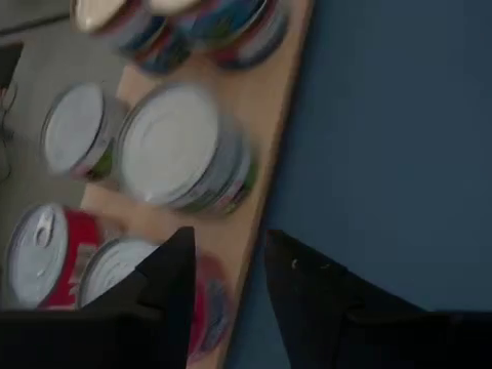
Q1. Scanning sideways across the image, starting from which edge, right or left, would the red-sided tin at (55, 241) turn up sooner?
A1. left

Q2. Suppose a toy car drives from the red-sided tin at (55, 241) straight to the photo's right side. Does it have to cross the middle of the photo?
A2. yes

